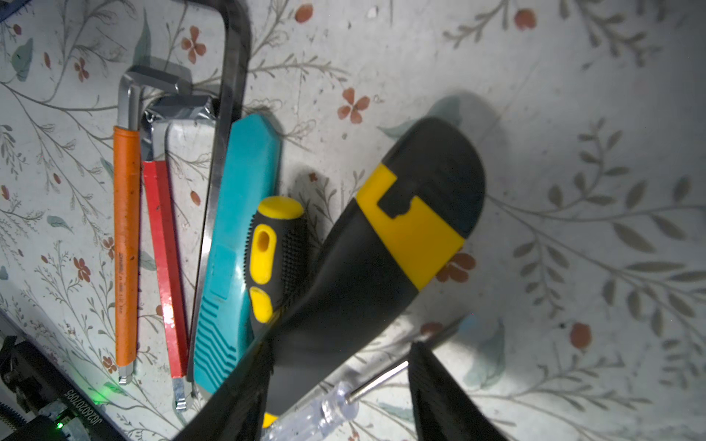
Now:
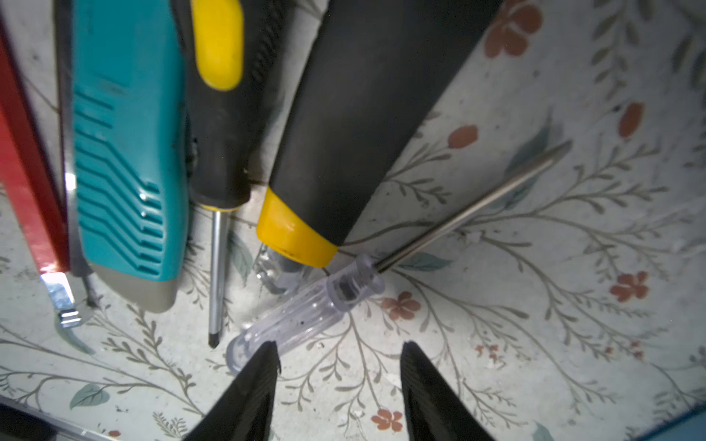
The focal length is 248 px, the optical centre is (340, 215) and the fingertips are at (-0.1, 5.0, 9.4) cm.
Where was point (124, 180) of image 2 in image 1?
[219, 343]
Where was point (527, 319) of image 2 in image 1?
out of view
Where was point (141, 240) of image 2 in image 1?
[222, 376]
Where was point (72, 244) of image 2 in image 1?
[189, 364]
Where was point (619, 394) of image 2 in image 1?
out of view
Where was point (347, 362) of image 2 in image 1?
out of view
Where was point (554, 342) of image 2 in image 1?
out of view
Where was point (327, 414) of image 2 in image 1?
out of view
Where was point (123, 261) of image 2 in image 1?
[211, 385]
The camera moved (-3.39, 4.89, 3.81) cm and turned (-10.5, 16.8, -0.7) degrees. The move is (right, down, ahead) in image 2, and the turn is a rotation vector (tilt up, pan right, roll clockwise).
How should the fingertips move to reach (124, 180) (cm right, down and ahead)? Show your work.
In image 1: (219, 343)
Lens distortion: small, but non-square pixels can throw off triangulation
Depth by eye ≈ 7.8 cm
Right of the camera = (x - centre x) × depth / focal length = (124 - 340) × 7.8 / 248 = -6.8 cm
Down from the camera = (y - centre y) × depth / focal length = (180 - 215) × 7.8 / 248 = -1.1 cm
From the fingertips = (right, down, depth) - fingertips = (-6.8, -1.1, 7.8) - (-0.1, 5.0, 9.4) = (-6.7, -6.1, -1.6) cm
Would the fingertips close on that exact spot? no
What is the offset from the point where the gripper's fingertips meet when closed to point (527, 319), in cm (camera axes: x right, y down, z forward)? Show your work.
In image 1: out of view, so can't triangulate
Depth by eye ≈ 10.5 cm
Right of the camera ≈ 8.0 cm
Down from the camera ≈ 4.2 cm
From the fingertips = (right, down, depth) - fingertips = (8.0, 4.2, 10.5) - (-0.1, 5.0, 9.4) = (8.1, -0.8, 1.1) cm
Would the fingertips close on that exact spot? no
